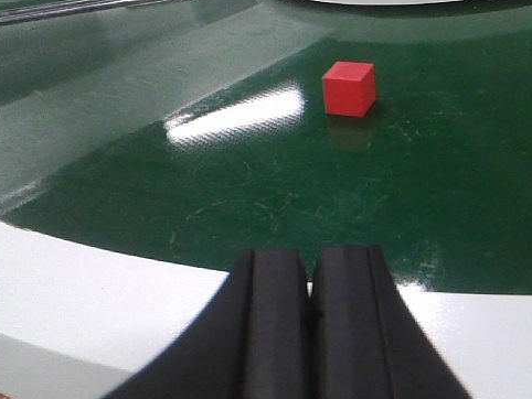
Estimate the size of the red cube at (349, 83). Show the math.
Physical size ≈ 4.9 cm
Edges: (349, 61), (349, 116)
Size in pixels = 116 - 61 = 55 px
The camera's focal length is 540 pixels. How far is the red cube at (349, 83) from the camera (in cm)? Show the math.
Distance from the camera = focal length * physical size / size in pixels = 540 * 4.9 / 55 = 48.1 cm
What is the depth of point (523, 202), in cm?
34.4
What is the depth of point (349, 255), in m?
0.108
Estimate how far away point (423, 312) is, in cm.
24.0
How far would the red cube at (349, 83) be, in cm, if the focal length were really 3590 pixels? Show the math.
Distance from the camera = focal length * physical size / size in pixels = 3590 * 4.9 / 55 = 319.8 cm
